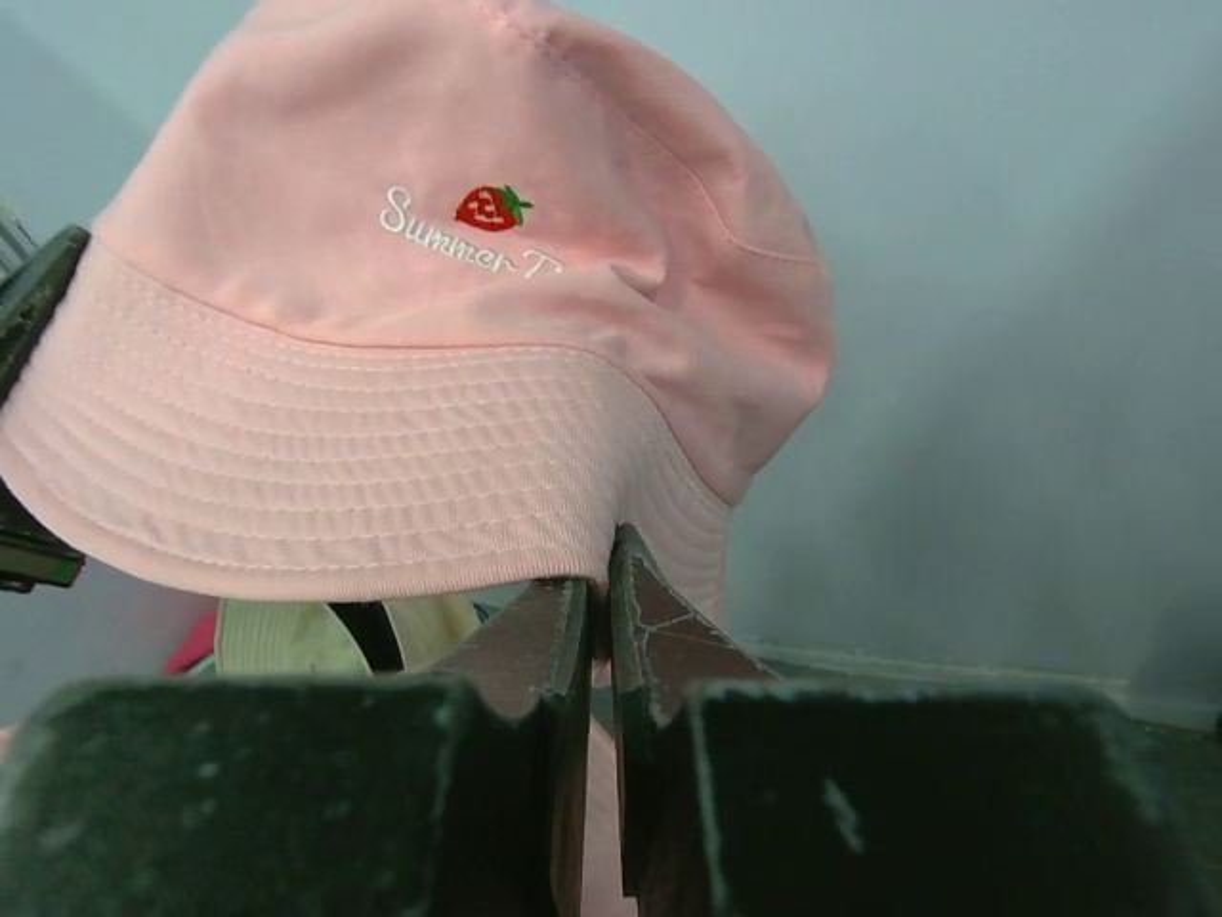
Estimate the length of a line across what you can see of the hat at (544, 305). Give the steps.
Real size ~ 18.5 cm
Endpoints: (70, 287), (832, 317)
Apparent size = sqrt((832 - 70)**2 + (317 - 287)**2) = 763 px
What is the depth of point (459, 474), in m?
0.140
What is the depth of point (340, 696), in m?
0.034
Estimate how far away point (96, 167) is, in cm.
59.9
